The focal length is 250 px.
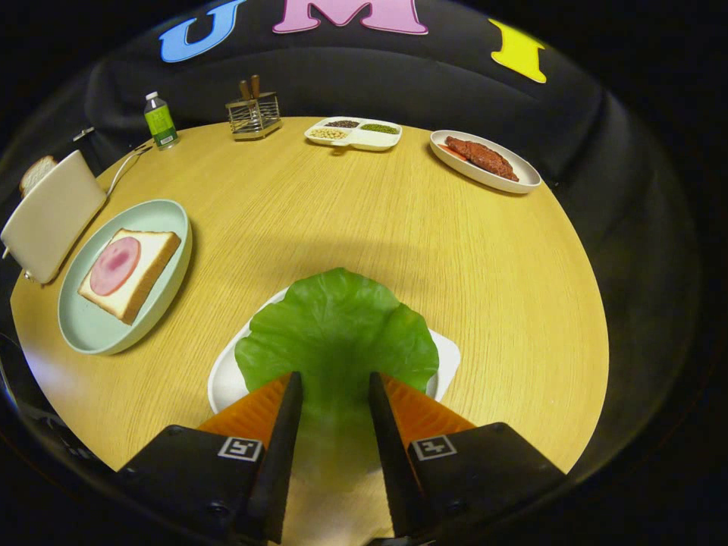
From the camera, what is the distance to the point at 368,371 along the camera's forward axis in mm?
142

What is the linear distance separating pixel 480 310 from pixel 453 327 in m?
0.034

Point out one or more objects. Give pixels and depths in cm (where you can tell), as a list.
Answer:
- leafy greens (337, 334): 15.4 cm
- ham-topped bread (129, 273): 15.8 cm
- white tray (224, 383): 13.1 cm
- pale green plate (90, 327)
- toaster (51, 214)

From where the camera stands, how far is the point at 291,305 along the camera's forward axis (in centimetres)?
16.1

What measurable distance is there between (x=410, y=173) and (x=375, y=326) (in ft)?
0.879

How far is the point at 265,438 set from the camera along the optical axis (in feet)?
0.230

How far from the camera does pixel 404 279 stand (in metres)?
0.216

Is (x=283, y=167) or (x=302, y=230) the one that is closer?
(x=302, y=230)

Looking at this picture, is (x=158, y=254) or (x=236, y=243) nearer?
(x=158, y=254)

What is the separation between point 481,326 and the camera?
0.627 ft

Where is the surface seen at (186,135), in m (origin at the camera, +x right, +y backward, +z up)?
(-0.473, -0.451, 0.453)

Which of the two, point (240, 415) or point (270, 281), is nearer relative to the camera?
point (240, 415)

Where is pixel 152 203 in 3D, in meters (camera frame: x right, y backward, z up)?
(-0.249, -0.207, 0.101)

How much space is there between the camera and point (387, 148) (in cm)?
35.1

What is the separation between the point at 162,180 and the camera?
312mm

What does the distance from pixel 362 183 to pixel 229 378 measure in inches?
11.18

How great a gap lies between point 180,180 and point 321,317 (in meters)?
0.383

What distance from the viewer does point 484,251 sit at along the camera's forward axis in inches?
9.57
